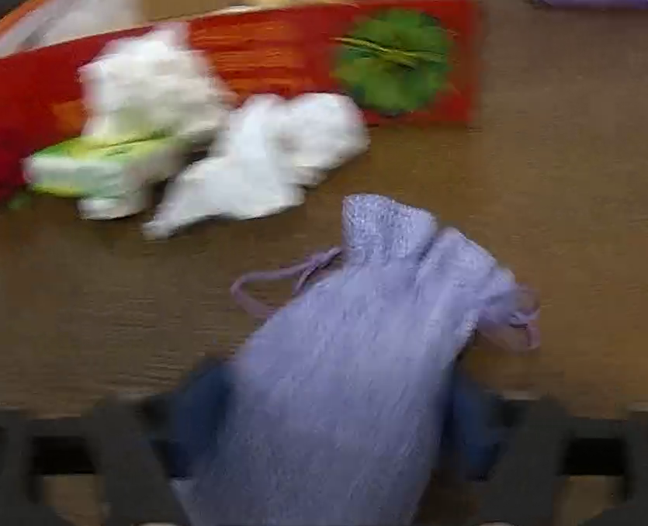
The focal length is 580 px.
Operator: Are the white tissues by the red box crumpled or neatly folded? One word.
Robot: Crumpled
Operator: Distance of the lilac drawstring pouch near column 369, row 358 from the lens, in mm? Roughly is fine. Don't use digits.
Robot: one hundred twenty-eight millimetres
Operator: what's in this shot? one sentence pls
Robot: A light purple drawstring pouch is between the gripper's jaws over a brown surface, with crumpled white tissues, a small green and white packet and a red box behind it.
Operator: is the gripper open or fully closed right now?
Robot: It's not fully closed, the jaws are apart with the pouch between them.
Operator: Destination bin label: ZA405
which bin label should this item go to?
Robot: It should go to bin ZA405.
